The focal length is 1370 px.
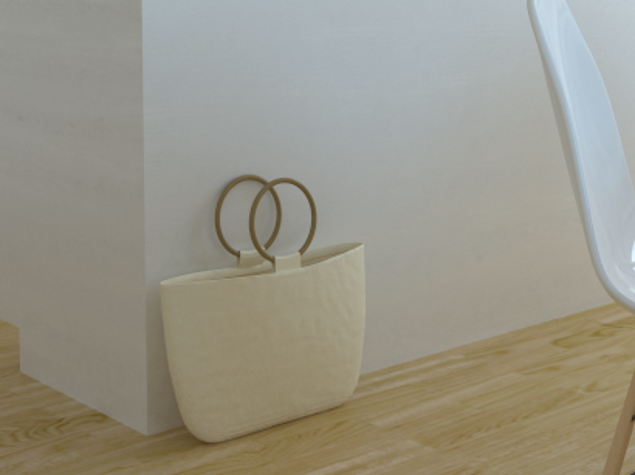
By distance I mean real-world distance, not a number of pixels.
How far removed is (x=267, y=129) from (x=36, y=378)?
78 centimetres

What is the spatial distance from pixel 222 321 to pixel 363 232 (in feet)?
1.67

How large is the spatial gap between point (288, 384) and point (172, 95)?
0.62 m

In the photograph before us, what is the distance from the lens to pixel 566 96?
1.86 m

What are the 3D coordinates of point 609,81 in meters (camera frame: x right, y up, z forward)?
(0.75, 0.40, 3.51)

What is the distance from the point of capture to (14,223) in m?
3.06

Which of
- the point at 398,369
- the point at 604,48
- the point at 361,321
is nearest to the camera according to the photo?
the point at 361,321

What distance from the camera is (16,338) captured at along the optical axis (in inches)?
133

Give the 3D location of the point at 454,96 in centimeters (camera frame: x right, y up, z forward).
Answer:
(32, 32, 315)

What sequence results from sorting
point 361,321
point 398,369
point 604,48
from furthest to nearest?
point 604,48 > point 398,369 > point 361,321

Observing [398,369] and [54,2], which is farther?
[398,369]

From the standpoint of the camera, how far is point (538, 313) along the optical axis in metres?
3.47

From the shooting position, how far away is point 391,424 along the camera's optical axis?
9.19 feet

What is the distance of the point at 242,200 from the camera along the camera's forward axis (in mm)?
2798

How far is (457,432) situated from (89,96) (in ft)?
3.24

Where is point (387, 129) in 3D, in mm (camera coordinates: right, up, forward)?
(156, 239, 3030)

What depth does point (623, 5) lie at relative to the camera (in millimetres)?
3507

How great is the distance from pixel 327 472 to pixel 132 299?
51 centimetres

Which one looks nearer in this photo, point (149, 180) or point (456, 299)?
point (149, 180)

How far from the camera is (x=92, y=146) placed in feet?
9.06

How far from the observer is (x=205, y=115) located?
2.70 m

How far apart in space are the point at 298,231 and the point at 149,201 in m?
0.39
